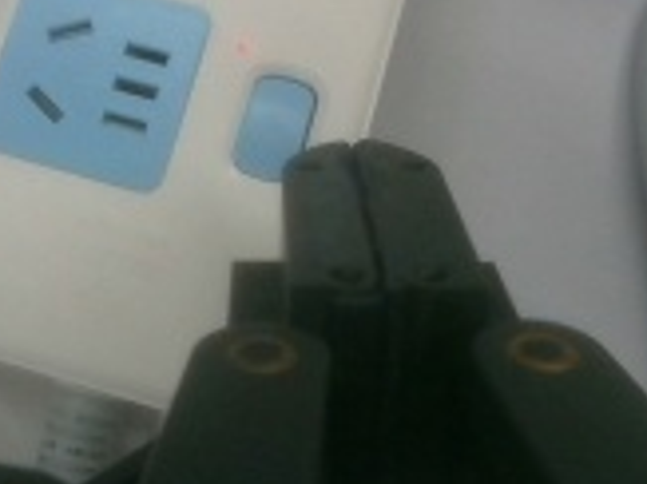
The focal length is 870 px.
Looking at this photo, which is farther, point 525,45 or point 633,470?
point 525,45

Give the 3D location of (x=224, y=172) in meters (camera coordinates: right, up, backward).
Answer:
(-0.017, 0.012, -0.146)

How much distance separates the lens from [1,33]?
146 millimetres

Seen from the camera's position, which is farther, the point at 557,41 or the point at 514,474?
the point at 557,41

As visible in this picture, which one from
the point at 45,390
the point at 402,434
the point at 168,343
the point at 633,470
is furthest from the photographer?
the point at 45,390

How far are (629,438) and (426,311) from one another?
0.072ft

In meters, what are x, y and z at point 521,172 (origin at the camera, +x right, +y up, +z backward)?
(0.040, 0.015, -0.178)

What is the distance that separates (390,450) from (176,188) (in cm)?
7.6

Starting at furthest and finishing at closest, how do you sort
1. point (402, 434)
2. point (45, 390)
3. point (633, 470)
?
point (45, 390)
point (402, 434)
point (633, 470)

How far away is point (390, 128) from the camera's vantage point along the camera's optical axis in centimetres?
17.7

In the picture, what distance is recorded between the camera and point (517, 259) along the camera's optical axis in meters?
0.177

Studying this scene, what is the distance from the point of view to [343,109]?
0.488 ft

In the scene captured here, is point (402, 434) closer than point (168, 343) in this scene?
Yes

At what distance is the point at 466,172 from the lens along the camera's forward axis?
0.583ft

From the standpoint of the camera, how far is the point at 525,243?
0.177 m

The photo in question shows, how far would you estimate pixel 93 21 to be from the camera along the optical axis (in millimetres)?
147

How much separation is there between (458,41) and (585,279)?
5.5cm

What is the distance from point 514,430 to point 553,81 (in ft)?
0.422

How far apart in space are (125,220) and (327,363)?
80 millimetres

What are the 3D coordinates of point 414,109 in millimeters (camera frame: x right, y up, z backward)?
(19, 28, -178)

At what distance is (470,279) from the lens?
0.082 metres

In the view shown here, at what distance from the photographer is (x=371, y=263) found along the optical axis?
0.278 feet

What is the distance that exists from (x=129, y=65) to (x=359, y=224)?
73 millimetres
